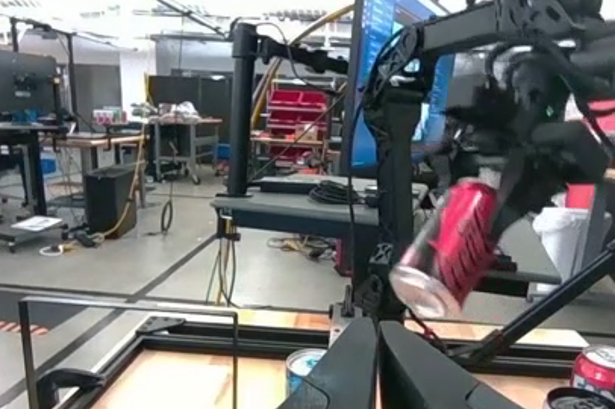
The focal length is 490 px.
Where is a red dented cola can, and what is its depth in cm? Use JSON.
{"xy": [440, 270], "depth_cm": 42.9}
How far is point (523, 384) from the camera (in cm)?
69.9
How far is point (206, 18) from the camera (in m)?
4.869
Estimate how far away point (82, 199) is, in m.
4.774
